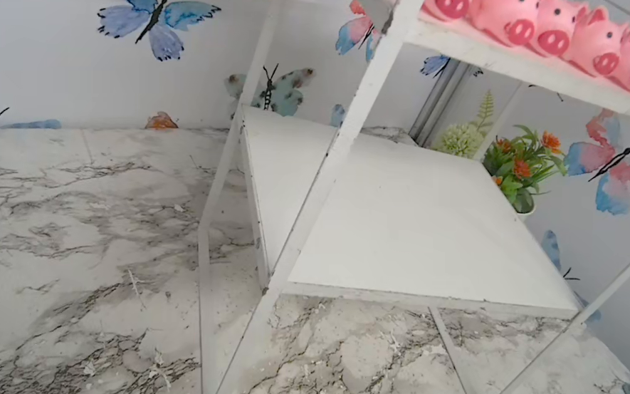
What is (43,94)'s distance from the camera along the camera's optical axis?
0.52 m

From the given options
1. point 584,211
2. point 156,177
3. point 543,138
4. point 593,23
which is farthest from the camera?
point 584,211

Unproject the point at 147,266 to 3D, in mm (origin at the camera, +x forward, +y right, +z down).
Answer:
(476, -166, 64)

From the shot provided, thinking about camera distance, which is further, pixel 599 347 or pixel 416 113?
pixel 416 113

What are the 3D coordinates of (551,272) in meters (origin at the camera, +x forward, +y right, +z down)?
(0.447, 0.214, 0.063)

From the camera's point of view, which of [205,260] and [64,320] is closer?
[64,320]

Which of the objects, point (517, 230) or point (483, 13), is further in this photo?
point (517, 230)

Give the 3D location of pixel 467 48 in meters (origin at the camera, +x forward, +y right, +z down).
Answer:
(0.218, 0.070, -0.064)

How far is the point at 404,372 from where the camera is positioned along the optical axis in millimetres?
517

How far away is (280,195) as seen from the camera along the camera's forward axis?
0.37 metres

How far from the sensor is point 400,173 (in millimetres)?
469

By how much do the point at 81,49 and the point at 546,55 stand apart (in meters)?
0.47

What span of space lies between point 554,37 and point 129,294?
0.39 m

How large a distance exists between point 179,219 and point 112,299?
123mm

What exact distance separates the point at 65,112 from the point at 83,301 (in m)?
0.24

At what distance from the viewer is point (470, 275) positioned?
39.5 cm

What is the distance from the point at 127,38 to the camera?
1.757ft

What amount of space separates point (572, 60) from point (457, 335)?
39.9 centimetres

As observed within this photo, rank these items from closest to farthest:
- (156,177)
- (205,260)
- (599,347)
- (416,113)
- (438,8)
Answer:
(438,8), (205,260), (156,177), (599,347), (416,113)

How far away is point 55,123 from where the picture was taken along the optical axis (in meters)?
0.56

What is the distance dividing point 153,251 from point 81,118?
0.20 meters

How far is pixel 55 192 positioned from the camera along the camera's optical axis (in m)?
0.49

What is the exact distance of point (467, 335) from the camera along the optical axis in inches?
23.54
